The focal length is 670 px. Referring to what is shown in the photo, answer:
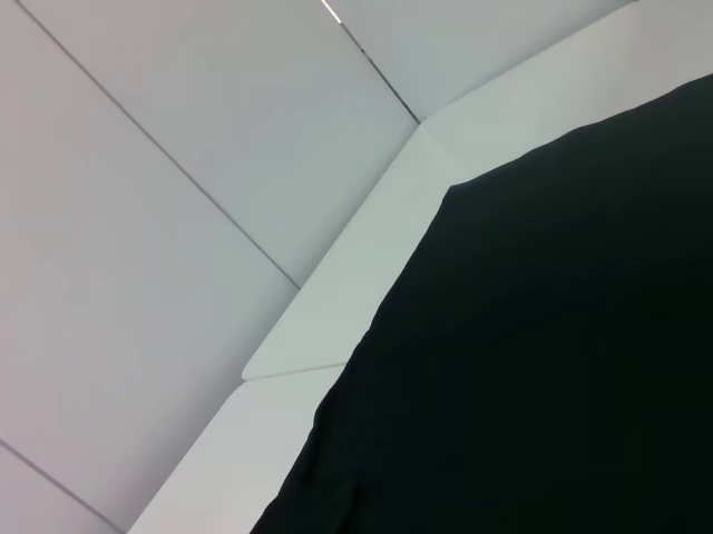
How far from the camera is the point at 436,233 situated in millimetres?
748

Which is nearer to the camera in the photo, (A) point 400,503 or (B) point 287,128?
(A) point 400,503

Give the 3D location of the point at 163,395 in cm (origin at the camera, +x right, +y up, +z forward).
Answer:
(-25.2, -15.8, 85.4)

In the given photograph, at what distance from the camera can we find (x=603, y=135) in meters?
0.644

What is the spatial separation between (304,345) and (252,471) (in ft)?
0.586

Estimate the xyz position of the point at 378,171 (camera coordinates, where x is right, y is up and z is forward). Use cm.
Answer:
(2.5, 16.0, 110.0)

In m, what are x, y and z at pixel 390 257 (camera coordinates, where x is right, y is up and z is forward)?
(0.032, 0.015, 0.799)

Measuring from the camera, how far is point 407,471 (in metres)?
0.468

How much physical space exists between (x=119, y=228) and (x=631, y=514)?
69.4 centimetres

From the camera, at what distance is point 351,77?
3.573ft

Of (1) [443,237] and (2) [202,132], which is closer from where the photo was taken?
(1) [443,237]

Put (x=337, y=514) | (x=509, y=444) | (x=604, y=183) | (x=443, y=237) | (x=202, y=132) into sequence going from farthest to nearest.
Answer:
(x=202, y=132) → (x=443, y=237) → (x=604, y=183) → (x=337, y=514) → (x=509, y=444)

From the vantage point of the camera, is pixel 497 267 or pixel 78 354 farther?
pixel 78 354

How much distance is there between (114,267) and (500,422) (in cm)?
56.8

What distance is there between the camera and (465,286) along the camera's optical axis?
1.998 ft

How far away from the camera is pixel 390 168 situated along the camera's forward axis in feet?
3.578

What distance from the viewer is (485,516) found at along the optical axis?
1.271ft

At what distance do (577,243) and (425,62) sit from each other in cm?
62.4

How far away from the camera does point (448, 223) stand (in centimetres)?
74.4

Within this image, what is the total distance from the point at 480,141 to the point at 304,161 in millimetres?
277

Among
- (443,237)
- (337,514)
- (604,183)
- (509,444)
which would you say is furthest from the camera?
(443,237)

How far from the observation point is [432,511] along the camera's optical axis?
16.60 inches

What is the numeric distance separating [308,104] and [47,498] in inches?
25.09
